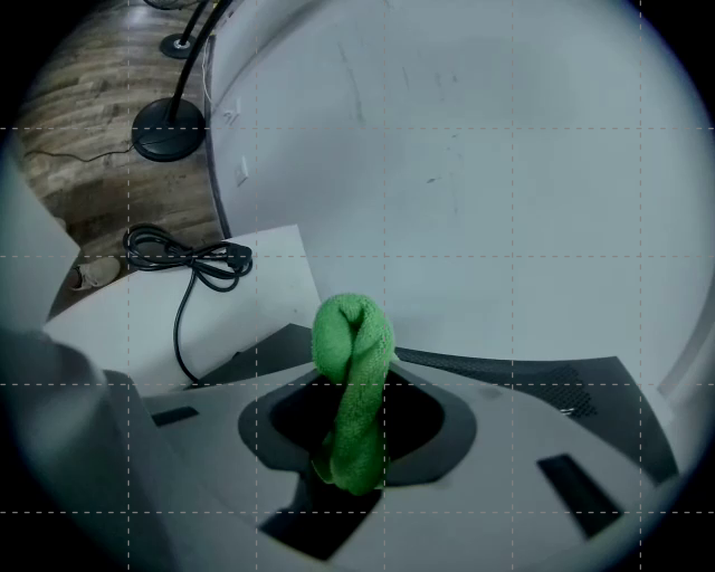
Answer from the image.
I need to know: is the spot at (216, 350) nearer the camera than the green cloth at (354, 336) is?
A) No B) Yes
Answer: A
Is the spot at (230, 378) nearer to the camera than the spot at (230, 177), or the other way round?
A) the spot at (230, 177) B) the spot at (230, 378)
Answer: B
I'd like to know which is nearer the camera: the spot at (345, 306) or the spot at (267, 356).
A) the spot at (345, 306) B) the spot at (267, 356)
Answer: A
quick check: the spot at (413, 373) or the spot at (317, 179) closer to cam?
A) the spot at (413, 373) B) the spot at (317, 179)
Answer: A
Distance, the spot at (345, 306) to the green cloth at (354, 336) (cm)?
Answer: 1.8 cm
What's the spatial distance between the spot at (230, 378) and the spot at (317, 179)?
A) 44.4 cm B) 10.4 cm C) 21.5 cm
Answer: A
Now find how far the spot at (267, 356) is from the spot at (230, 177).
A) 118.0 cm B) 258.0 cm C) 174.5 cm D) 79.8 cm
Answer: D
